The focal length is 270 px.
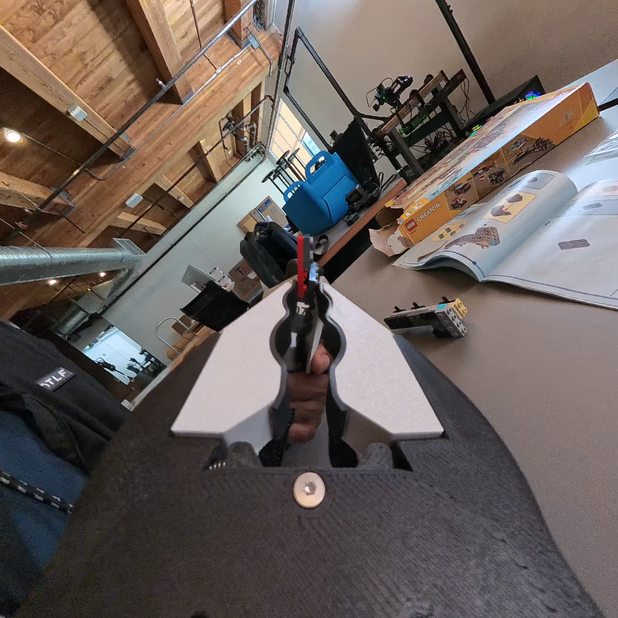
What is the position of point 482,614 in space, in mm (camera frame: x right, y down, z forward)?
(25, 44, 38)

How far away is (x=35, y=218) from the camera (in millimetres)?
3704

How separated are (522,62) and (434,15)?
881 millimetres

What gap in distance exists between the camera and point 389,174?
4052mm

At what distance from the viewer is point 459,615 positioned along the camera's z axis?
0.038 m

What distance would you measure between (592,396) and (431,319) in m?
0.114

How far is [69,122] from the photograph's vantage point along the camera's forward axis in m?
3.122

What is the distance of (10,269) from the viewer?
2790mm

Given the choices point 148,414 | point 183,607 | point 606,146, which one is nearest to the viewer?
point 183,607

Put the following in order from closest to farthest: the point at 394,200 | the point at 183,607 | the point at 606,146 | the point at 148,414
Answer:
1. the point at 183,607
2. the point at 148,414
3. the point at 606,146
4. the point at 394,200

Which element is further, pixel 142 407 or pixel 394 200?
pixel 394 200

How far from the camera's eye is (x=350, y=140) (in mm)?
1373

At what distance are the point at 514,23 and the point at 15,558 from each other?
346.8 cm

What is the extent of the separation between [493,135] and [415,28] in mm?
3283

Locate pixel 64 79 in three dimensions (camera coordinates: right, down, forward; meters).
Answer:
(-2.505, -2.353, 2.726)

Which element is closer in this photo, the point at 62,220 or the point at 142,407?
the point at 142,407

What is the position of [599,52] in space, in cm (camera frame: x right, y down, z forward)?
(200.8, -176.9, 181.3)

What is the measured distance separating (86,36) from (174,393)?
4239mm

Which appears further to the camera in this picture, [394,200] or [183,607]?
[394,200]

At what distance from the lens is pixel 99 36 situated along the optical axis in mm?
2675

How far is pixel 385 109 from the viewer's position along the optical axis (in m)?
3.001

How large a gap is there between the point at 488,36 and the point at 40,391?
3495 mm

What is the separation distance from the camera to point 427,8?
7.679ft
